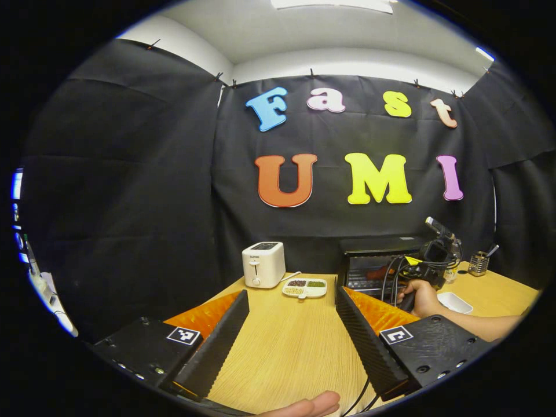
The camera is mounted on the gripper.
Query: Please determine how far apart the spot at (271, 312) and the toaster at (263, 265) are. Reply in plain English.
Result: Around 18.4 cm, point to point.
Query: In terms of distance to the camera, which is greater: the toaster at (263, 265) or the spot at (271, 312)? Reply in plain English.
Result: The toaster at (263, 265) is farther.
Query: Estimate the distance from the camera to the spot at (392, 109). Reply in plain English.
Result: That's 77.1 cm.
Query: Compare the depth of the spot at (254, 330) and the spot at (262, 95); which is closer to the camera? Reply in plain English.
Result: The spot at (254, 330) is nearer.
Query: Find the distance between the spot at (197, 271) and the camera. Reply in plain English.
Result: Close to 76.3 cm.
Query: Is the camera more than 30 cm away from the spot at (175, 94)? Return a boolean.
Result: true
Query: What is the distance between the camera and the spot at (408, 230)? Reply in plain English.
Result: Approximately 71.2 cm.
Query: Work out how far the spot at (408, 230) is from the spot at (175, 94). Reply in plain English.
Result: 133.3 cm
